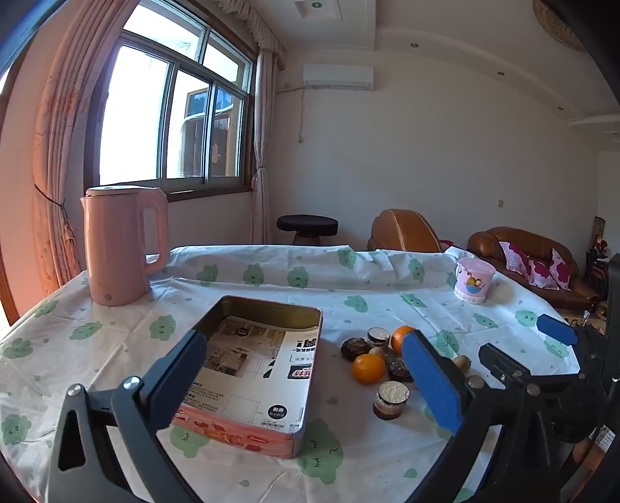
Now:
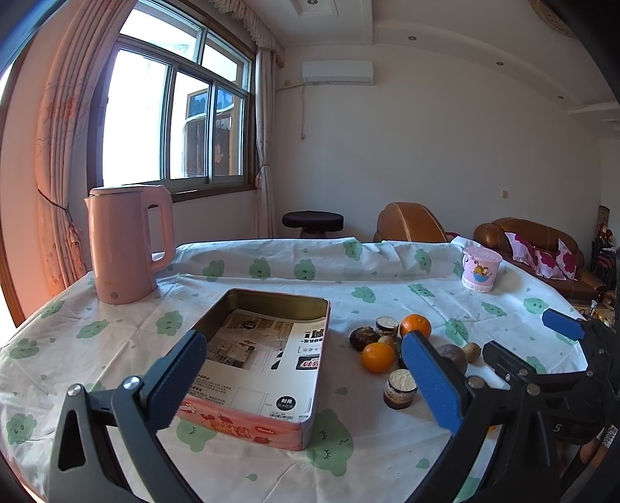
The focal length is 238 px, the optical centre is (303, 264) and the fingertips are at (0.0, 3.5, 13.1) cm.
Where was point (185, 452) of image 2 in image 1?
[179, 457]
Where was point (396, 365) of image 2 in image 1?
[386, 376]
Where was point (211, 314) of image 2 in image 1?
[206, 319]
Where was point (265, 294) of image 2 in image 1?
[258, 301]
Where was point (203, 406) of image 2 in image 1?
[196, 414]
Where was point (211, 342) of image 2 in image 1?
[208, 345]
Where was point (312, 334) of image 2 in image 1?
[305, 343]
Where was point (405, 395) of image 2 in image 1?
[394, 406]
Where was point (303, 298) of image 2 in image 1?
[295, 307]
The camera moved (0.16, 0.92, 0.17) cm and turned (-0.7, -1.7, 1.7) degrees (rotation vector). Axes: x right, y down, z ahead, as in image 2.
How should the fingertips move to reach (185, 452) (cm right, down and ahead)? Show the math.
Match in image 1: (179, 457)
Lens distortion: too large to triangulate
Estimated depth: about 13.5 cm
Right of the camera: about -10.1 cm
Down from the camera: about 16.0 cm
Offset = (right, down, depth) - fingertips = (-10.1, 16.0, 13.5) - (0.0, 3.5, 13.1) = (-10.1, 12.5, 0.4) cm
Between the fingers? no
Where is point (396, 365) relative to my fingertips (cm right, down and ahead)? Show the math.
Match in image 1: (386, 376)
Lens distortion: too large to triangulate
Estimated depth: about 25.4 cm
Right of the camera: about 11.2 cm
Down from the camera: about 12.2 cm
Offset = (right, down, depth) - fingertips = (11.2, 12.2, 25.4) - (0.0, 3.5, 13.1) = (11.2, 8.7, 12.3) cm
Between the fingers? no
